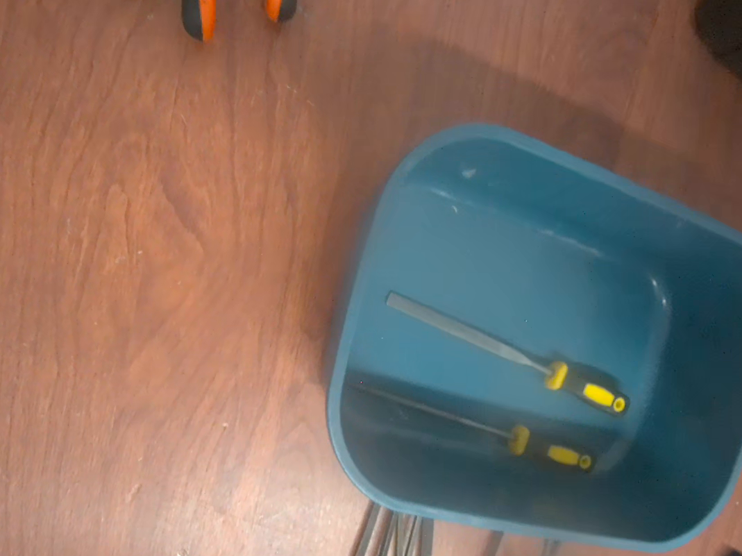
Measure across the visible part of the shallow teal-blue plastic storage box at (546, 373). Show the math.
True span: about 16.8 cm
Edge pixels: (498, 529), (609, 172)
Span in pixels = sqrt((609 - 498)^2 + (529 - 172)^2) = 374 px
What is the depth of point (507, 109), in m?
0.275
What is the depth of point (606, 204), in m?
0.242
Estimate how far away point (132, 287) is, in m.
0.236
